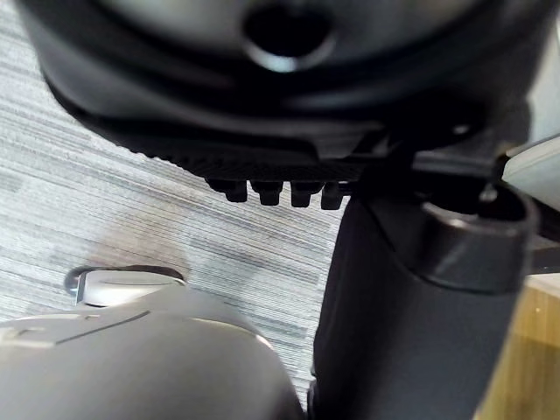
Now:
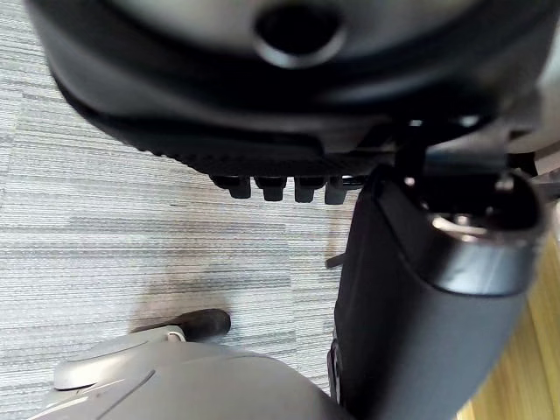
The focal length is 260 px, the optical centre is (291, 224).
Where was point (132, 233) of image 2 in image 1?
[193, 186]
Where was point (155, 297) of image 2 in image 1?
[194, 250]
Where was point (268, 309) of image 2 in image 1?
[289, 298]
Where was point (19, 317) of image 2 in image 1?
[78, 227]
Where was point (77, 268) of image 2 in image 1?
[138, 201]
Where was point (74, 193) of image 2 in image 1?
hidden
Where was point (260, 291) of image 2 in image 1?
[287, 279]
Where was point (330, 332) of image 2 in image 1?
hidden
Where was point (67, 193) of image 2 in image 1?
hidden
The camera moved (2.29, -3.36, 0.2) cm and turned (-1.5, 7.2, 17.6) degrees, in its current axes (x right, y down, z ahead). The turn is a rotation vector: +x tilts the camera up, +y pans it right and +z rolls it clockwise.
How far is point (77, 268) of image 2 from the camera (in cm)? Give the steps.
In image 1: (138, 201)
Lens distortion: small
Corrected for the turn = (138, 201) rotated by (1.5, -7.2, -17.6) degrees = (90, 249)
Parallax in y = 249 - 268 = -19 px
Pixels from centre = 249 - 224 = 25 px
Depth = (focal length × move down - pixels from centre × move ahead) / parallax = (260 × (-3.36) - 25 × 0.2) / (-19) = (-873.6 - 5) / (-19) = -878.6 / (-19) = 46.2 cm
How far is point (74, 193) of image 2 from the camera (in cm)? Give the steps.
In image 1: hidden, so can't triangulate
Depth by eye ≈ 49.4 cm
